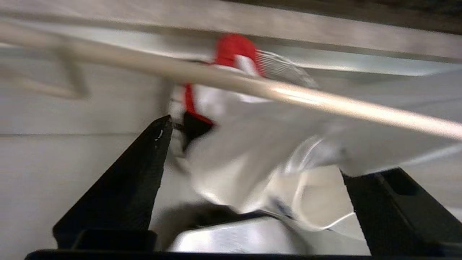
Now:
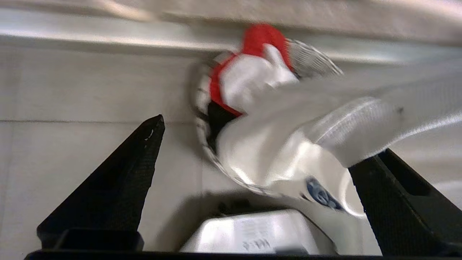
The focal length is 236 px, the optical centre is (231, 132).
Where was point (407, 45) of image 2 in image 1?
[369, 56]
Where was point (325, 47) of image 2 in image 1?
[295, 57]
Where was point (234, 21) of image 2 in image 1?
[207, 31]
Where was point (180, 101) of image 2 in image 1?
[153, 111]
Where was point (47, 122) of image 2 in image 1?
[4, 136]
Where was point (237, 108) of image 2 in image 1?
[210, 117]
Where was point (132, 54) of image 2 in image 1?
[102, 63]
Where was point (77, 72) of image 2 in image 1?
[41, 82]
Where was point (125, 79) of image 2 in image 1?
[94, 89]
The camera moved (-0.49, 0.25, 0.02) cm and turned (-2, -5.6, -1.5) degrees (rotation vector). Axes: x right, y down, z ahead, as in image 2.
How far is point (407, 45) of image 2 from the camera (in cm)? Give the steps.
In image 1: (369, 56)
Lens distortion: small
With the camera's turn undone = (369, 56) rotated by (2, 5.6, 1.5) degrees = (406, 46)
Shift in x = 406 - 407 = -1 px, too small to triangulate
Estimated depth ≈ 74.5 cm
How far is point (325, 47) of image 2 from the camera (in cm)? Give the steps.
In image 1: (295, 57)
Lens distortion: small
With the camera's turn undone = (295, 57) rotated by (2, 5.6, 1.5) degrees = (324, 47)
Shift in x = 324 - 325 = -1 px, too small to triangulate
Estimated depth ≈ 74.4 cm
